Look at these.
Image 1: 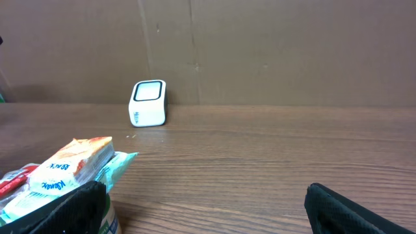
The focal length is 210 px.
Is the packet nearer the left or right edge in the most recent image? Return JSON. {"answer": "left"}
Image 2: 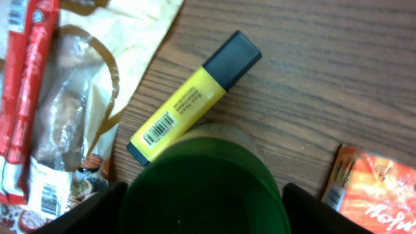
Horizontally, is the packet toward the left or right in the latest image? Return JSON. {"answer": "right"}
